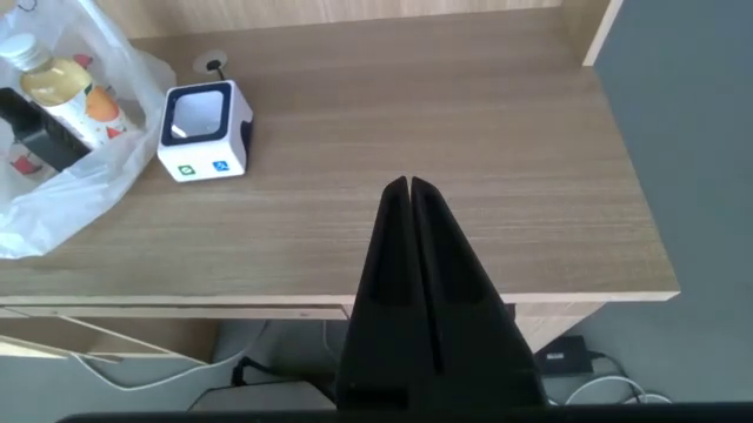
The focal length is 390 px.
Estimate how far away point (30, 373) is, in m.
1.088
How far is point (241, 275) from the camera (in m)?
0.439
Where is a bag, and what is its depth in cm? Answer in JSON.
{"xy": [48, 207], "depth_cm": 43.4}
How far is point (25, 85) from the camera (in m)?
0.420
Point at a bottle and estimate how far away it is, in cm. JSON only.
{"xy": [59, 84], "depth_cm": 42.7}
